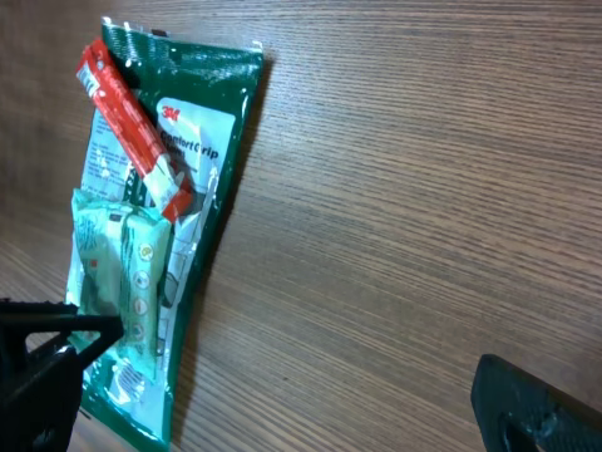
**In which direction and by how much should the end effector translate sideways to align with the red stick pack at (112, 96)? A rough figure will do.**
left: 115 millimetres

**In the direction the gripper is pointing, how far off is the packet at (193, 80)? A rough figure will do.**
206 millimetres

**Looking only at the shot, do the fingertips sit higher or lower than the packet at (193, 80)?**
lower

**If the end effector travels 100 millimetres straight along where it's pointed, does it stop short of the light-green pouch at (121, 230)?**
yep

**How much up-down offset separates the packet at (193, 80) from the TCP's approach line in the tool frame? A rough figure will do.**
up: 47 millimetres

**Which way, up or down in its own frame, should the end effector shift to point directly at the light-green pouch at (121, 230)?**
down

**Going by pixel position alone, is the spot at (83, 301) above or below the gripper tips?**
above

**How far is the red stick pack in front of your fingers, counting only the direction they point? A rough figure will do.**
218 millimetres

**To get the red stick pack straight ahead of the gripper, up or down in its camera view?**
up

